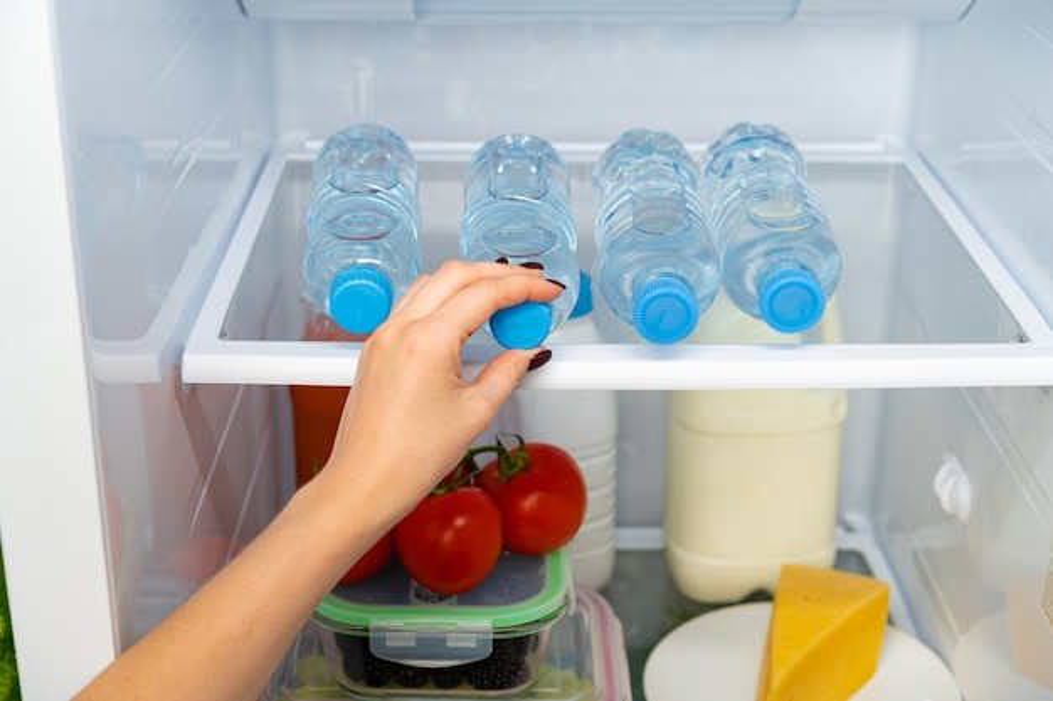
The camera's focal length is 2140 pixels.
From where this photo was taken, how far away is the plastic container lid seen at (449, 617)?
Approx. 129.4 centimetres.

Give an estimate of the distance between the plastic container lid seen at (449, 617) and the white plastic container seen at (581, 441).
Approx. 22.4 centimetres.

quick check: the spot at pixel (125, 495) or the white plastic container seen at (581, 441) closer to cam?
The spot at pixel (125, 495).

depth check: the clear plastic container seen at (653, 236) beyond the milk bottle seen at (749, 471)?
Nope.

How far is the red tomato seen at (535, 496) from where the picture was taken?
Approx. 132.9 centimetres.

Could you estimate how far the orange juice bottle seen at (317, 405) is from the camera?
Approx. 143.1 centimetres.

